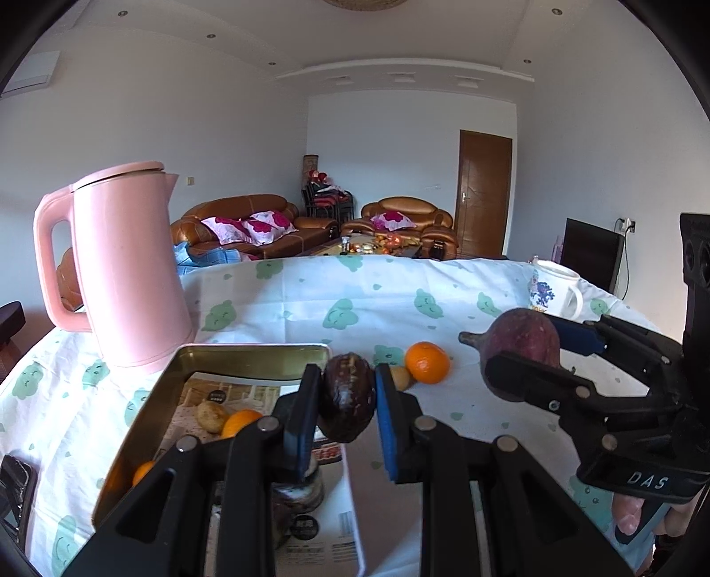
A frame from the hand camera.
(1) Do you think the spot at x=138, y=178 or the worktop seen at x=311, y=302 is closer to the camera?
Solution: the spot at x=138, y=178
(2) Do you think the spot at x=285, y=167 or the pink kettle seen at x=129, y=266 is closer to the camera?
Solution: the pink kettle seen at x=129, y=266
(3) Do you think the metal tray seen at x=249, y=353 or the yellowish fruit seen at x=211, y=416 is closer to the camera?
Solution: the yellowish fruit
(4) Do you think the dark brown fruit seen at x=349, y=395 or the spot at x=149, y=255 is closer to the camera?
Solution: the dark brown fruit seen at x=349, y=395
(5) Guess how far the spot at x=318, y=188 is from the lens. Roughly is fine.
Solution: about 400cm
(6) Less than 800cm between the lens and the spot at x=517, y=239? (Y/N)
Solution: Y
